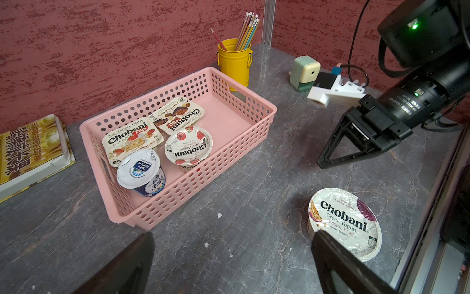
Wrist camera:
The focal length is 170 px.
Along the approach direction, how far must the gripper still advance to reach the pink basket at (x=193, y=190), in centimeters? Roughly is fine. 18 centimeters
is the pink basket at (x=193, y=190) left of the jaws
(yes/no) Yes
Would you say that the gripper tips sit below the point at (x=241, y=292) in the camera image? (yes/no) No
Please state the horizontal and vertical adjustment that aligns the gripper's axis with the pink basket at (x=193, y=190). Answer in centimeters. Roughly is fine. Left by 7 centimeters, down by 12 centimeters
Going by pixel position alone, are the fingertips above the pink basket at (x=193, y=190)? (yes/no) No
